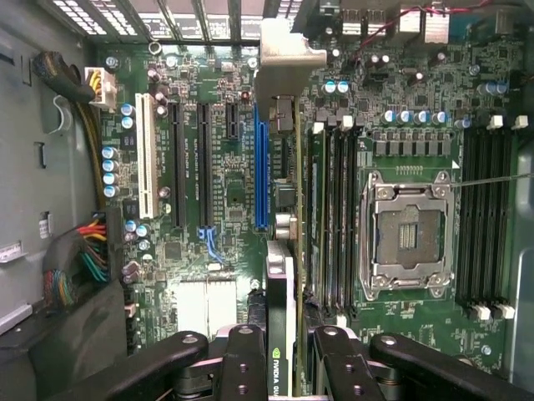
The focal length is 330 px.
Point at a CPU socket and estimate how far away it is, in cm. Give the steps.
Pixel: (408, 230)
Opposite edges: (406, 183), (406, 289)
Size in pixels = 289 - 183 = 106 px
Real size: about 8.4 cm
Depth = focal length * real size / size in pixels = 330 * 8.4 / 106 = 26.2 cm
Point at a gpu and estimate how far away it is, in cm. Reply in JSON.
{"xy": [280, 288], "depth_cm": 13.3}
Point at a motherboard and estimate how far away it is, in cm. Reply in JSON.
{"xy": [224, 192], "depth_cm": 24.7}
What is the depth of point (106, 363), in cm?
19.6
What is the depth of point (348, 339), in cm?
10.3
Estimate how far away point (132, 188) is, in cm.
24.1
